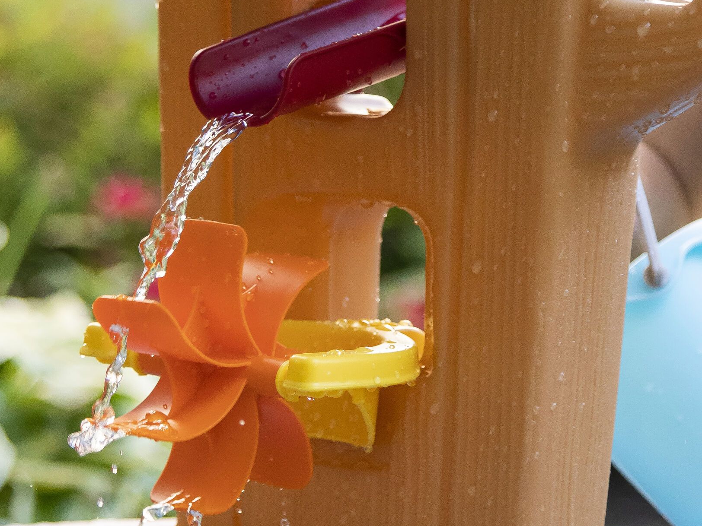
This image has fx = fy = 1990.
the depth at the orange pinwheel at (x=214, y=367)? Approximately 0.718 meters
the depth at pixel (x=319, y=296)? Approximately 0.783 meters
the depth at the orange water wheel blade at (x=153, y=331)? Approximately 0.691 meters
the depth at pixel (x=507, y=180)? Approximately 0.712 meters
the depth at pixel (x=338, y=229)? Approximately 0.777 meters
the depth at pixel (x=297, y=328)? Approximately 0.755 meters
